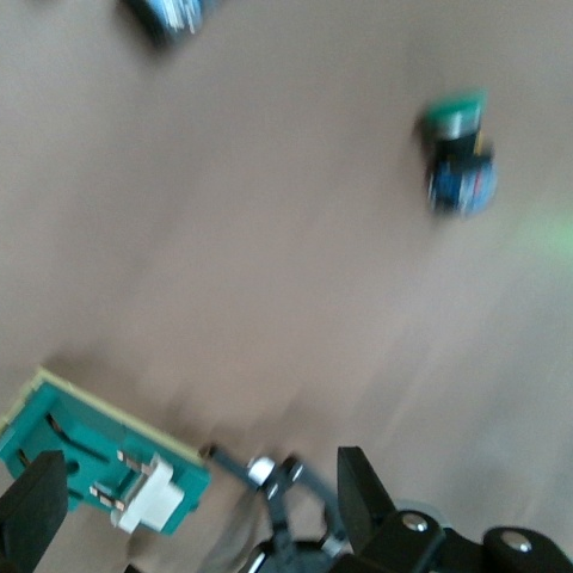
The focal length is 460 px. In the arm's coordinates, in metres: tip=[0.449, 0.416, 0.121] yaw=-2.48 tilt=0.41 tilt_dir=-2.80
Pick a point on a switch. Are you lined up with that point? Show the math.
Switch: at (96, 460)
Where the gripper would land: (135, 348)
Offset right in the image ~ -0.031 m
Offset up in the image ~ -0.038 m
Image right, in the arm's axes = (cos(yaw), sin(yaw)) = (cos(-2.48), sin(-2.48)) = (-0.789, -0.614)
Image up, in the arm's axes = (-sin(yaw), cos(yaw)) = (0.614, -0.789)
Move = offset right * image right + offset up * image up = -0.031 * (-0.789, -0.614) + (-0.038) * (0.614, -0.789) = (0.001, 0.049) m
Target = tip + move = (0.449, 0.416) + (0.001, 0.049) = (0.450, 0.465) m
Distance to move = sqrt(0.001**2 + 0.049**2) = 0.049 m
Lined up (within 0.02 m)? 0.049 >= 0.02, so no
